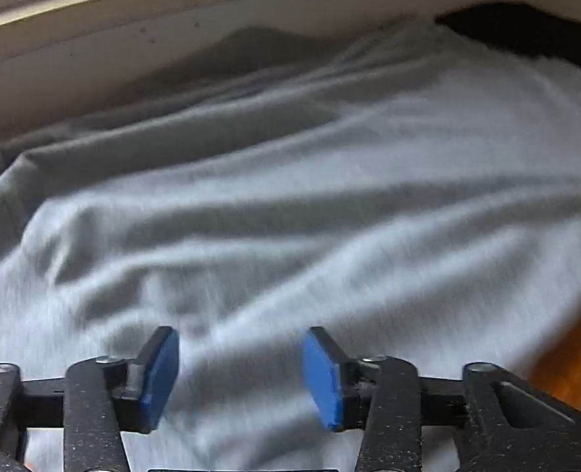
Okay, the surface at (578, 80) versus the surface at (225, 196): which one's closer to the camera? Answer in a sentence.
The surface at (225, 196) is closer.
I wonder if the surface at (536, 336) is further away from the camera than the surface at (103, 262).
No.
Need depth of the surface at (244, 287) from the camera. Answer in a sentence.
Its depth is about 23.0 cm.
